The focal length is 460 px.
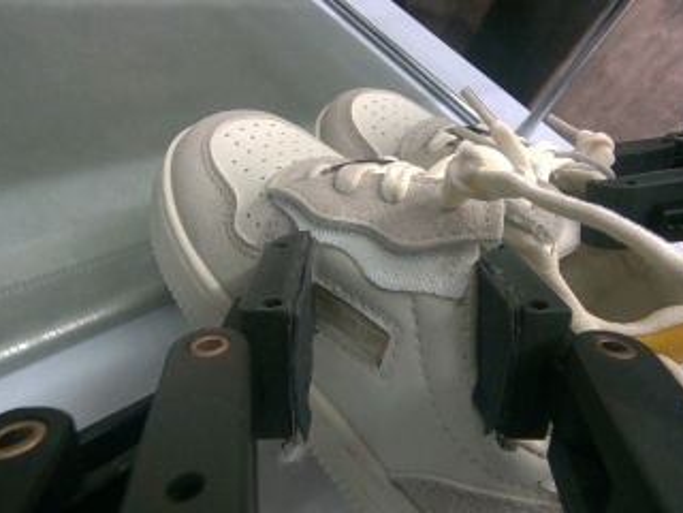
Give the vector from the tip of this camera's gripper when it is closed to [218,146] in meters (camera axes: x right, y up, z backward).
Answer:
(-0.046, 0.040, -0.023)

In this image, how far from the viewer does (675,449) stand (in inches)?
1.98

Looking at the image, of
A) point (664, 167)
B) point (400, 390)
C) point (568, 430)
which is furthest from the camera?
point (664, 167)

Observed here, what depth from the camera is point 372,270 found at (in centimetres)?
10.1

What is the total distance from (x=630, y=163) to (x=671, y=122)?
1.086m

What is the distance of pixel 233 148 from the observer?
13.7 cm

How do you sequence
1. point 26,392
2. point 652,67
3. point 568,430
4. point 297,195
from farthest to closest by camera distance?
point 652,67, point 26,392, point 297,195, point 568,430

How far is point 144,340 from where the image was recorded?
16.5 centimetres

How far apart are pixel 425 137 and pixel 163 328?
0.391 feet

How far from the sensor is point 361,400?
98 millimetres

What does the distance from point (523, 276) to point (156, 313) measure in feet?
0.450

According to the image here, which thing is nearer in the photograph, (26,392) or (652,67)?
(26,392)

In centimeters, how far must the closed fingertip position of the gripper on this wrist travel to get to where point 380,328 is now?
1.7

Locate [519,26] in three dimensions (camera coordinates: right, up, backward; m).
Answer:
(0.461, 0.595, -1.193)

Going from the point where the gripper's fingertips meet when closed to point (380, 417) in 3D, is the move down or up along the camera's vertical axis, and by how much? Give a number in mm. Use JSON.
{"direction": "down", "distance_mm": 26}

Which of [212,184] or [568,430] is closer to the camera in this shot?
[568,430]

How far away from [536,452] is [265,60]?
29.7cm

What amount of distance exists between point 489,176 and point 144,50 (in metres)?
0.255

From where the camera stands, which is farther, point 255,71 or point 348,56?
point 348,56

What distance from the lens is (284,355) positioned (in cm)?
7.5

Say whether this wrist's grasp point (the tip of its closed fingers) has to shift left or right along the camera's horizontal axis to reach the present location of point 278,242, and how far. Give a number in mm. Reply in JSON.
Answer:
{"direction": "left", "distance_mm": 23}

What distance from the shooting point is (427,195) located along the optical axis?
10.9cm

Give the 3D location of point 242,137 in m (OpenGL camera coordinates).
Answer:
(-0.030, 0.036, -0.141)

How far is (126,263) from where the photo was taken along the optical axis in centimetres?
17.7

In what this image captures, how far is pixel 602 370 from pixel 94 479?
0.231 ft

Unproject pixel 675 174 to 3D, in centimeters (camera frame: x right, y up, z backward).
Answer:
(10.6, 2.6, -14.5)

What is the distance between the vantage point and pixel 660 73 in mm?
1006
